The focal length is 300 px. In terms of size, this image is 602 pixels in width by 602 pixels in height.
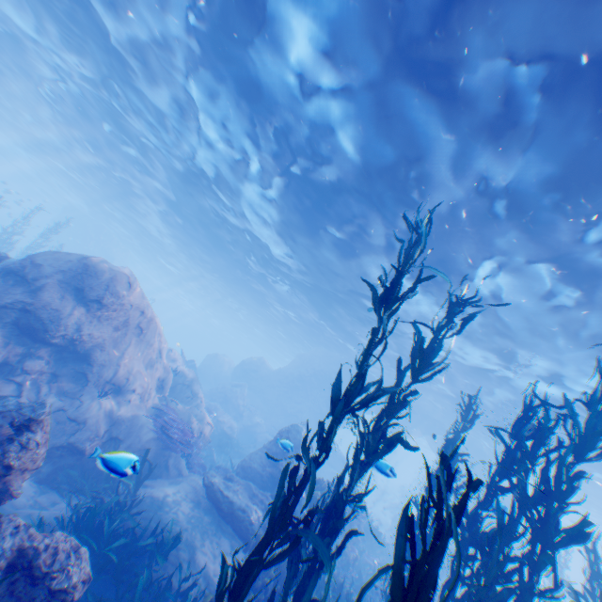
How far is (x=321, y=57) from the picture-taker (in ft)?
27.7

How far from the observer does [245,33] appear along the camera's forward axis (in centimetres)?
907

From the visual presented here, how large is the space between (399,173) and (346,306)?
11.7 meters

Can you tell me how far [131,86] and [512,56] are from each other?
15.4 meters

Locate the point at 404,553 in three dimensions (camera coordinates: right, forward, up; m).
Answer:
(0.90, 2.61, -2.19)

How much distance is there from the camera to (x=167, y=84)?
12.7 metres

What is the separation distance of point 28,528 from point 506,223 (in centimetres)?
1302

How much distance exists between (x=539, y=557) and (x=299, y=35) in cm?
1233

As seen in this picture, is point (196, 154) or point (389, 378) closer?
point (196, 154)

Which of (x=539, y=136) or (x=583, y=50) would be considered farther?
(x=539, y=136)

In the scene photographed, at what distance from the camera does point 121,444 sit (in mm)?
9867

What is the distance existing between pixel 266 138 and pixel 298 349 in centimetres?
3101

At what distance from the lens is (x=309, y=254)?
1781cm

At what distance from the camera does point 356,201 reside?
40.1 feet

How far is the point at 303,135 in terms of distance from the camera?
36.1 feet

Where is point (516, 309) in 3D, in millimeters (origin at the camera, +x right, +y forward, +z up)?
(8791, 12258, -364)

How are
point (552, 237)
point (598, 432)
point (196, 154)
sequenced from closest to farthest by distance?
point (598, 432), point (552, 237), point (196, 154)

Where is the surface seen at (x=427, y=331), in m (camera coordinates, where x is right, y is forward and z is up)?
(7.41, 17.64, -1.79)

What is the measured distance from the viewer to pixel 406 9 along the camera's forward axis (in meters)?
6.64

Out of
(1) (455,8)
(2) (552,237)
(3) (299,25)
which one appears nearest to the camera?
(1) (455,8)

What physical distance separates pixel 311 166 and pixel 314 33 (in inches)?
172

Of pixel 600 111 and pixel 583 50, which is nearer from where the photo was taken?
pixel 583 50

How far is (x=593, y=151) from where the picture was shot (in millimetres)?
6879
